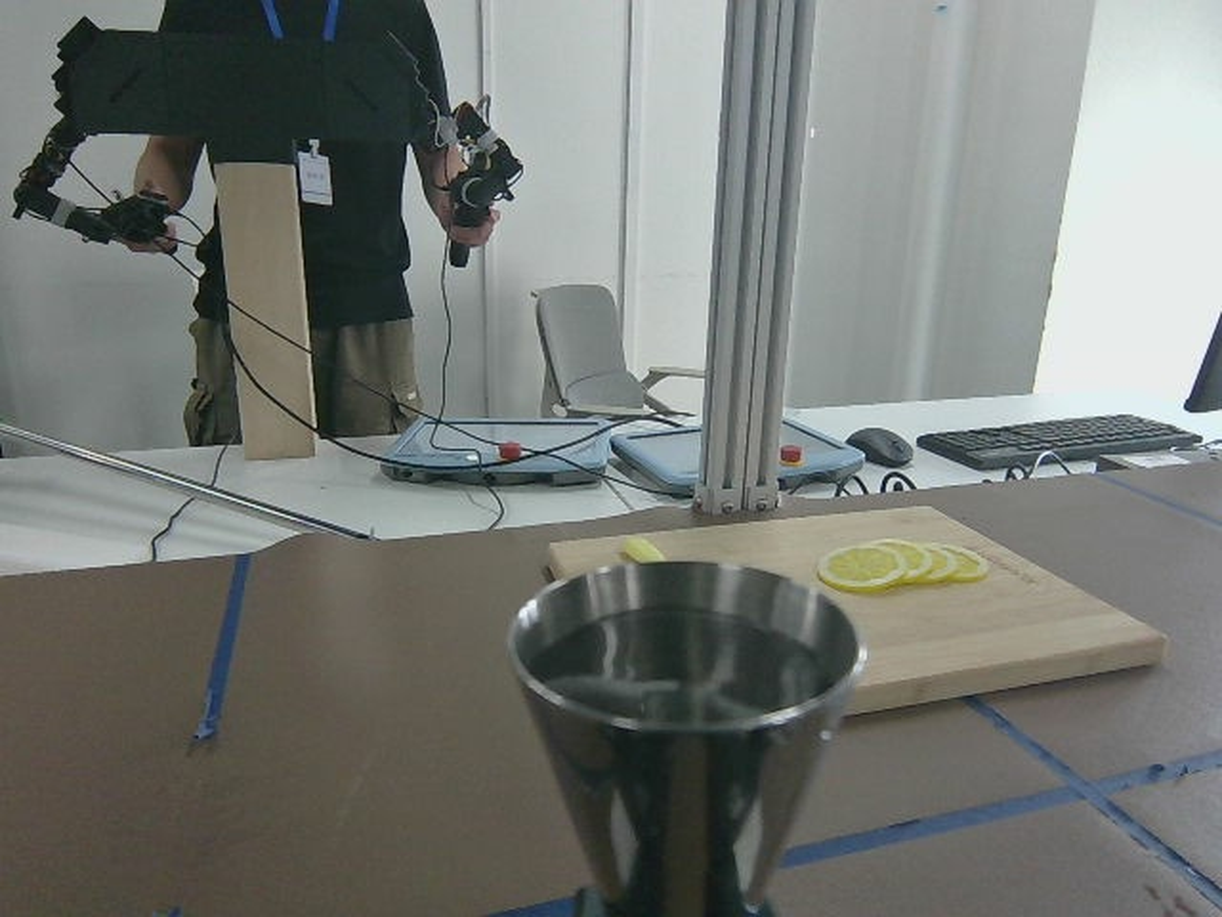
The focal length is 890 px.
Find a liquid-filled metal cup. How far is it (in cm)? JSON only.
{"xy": [686, 709], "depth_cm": 19.1}
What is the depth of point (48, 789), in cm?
40.7
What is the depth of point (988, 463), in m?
1.239
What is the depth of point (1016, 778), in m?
0.426
